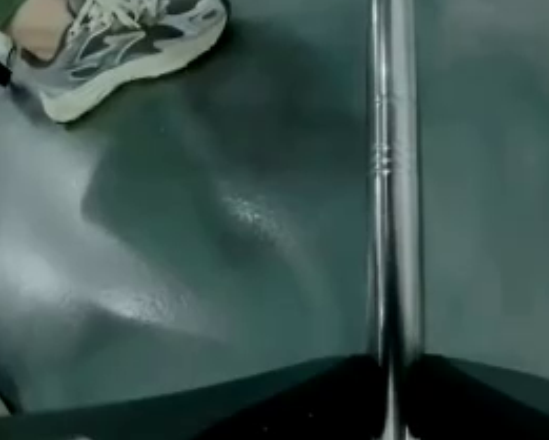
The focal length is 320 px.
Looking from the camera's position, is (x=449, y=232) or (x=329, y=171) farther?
(x=329, y=171)

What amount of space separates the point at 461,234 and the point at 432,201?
3.3 centimetres

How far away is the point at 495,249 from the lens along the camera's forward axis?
0.578ft

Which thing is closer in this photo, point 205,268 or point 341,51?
point 205,268

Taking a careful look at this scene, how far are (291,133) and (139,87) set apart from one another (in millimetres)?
230

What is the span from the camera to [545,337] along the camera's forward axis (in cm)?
14.2

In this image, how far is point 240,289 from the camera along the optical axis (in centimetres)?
23.5

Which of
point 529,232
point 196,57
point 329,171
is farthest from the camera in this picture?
point 196,57

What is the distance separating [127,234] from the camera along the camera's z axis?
0.972 ft

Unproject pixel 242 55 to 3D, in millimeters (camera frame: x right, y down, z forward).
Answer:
(-44, -181, 347)

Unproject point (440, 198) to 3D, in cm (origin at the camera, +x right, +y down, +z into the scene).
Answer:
(11.7, -1.5, 20.5)

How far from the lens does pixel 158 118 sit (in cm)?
34.6

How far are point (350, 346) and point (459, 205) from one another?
0.408ft

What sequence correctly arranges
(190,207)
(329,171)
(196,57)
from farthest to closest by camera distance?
(196,57) > (190,207) > (329,171)

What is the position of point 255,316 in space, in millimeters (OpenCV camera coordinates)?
(-15, 66, 223)

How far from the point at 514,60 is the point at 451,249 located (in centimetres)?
21.9

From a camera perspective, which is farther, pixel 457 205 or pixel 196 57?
pixel 196 57

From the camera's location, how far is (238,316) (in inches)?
8.95

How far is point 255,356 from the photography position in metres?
0.212

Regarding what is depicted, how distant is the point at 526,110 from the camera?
20.4 centimetres

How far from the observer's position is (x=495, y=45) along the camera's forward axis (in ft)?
0.801

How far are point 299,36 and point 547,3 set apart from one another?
1.060 feet

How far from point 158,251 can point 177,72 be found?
0.219 meters
